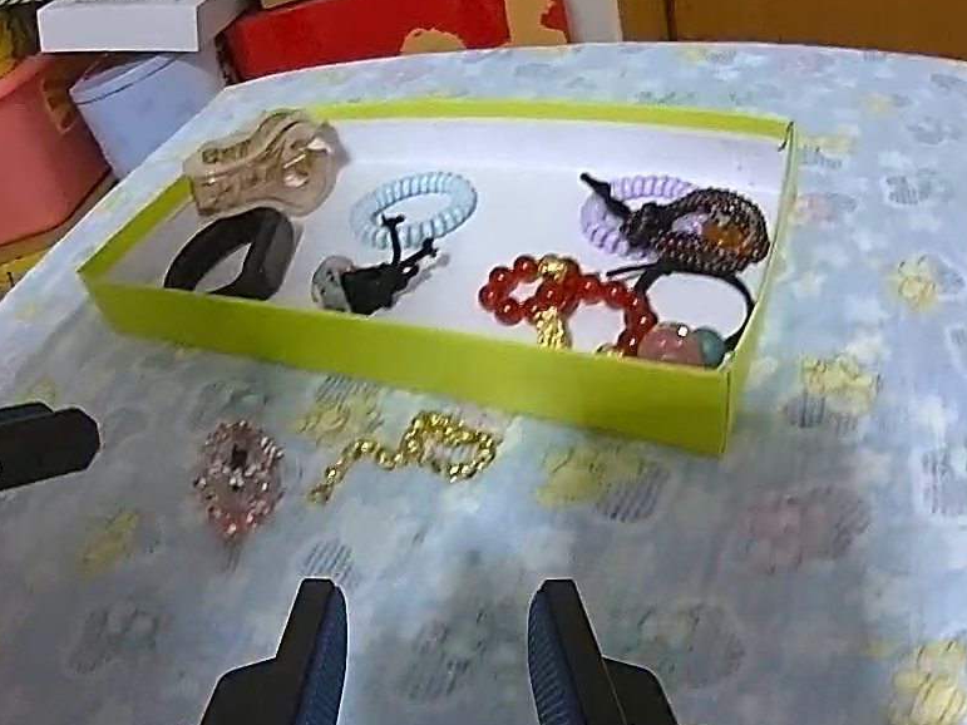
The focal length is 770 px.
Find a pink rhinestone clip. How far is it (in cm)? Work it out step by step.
Pixel: (242, 473)
Edges: (203, 511), (274, 440)
Size in pixels = sqrt((274 - 203)^2 + (511 - 440)^2) = 100 px
Actual size ≈ 3.3 cm
Distance from the camera = focal length * actual size / size in pixels = 770 * 3.3 / 100 = 25.4 cm
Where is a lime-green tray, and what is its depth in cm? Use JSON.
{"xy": [437, 338], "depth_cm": 22.8}
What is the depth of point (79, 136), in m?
0.875
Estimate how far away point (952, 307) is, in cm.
22.3
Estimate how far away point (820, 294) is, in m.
0.244
